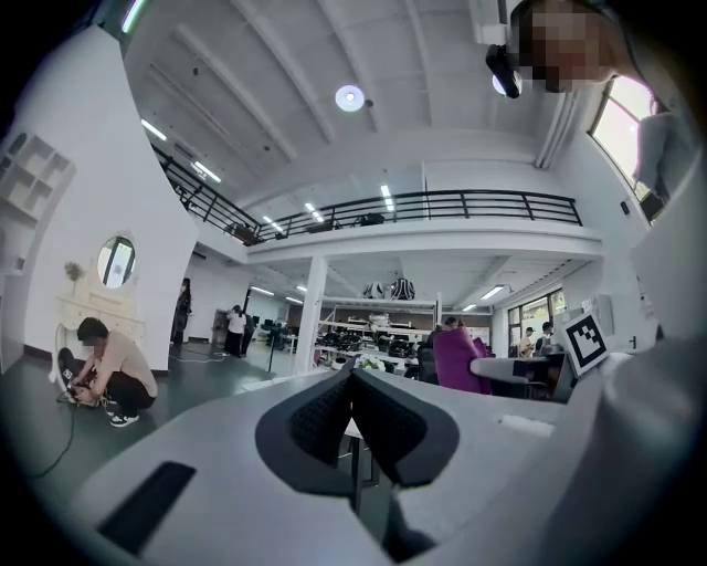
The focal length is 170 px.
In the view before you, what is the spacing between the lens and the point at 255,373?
9.656 ft

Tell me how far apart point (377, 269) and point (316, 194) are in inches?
180.53

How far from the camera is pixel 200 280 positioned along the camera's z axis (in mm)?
3768

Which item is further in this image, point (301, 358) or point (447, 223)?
point (301, 358)

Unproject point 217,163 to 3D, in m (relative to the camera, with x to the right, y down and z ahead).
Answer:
(-5.088, -4.607, 4.445)

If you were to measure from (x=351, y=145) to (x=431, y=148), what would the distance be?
2340 millimetres

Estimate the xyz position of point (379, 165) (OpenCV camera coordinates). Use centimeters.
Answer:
(72.4, -306.7, 372.7)

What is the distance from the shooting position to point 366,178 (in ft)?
17.68

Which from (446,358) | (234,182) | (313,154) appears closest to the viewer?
(446,358)

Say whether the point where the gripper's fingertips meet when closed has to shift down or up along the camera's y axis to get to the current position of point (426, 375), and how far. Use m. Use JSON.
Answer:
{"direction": "down", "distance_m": 0.792}

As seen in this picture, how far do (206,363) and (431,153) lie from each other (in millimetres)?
6799

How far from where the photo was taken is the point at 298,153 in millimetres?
4731

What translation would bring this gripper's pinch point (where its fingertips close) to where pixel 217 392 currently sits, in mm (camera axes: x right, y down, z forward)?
(-1835, 1430, 1549)

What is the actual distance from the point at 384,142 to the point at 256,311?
22.965 ft

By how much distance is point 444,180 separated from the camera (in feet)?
9.70

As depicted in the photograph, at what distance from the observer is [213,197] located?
11.195 feet

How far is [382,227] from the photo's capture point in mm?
2660

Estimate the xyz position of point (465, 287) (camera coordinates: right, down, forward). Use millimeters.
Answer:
(3293, 107, 4257)

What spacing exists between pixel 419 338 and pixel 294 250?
574.8 cm

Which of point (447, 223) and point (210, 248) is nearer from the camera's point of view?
point (447, 223)

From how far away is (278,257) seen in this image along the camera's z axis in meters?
3.63

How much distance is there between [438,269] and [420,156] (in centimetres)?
279.3

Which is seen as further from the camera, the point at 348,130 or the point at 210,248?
the point at 348,130

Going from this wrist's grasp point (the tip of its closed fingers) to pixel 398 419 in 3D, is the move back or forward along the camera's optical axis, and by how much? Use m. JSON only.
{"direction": "back", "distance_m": 0.046}

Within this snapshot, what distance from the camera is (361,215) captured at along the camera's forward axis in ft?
11.06

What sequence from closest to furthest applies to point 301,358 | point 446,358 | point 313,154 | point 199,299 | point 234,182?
point 446,358 < point 301,358 < point 199,299 < point 313,154 < point 234,182

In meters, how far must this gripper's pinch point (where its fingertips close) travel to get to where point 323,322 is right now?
2.86
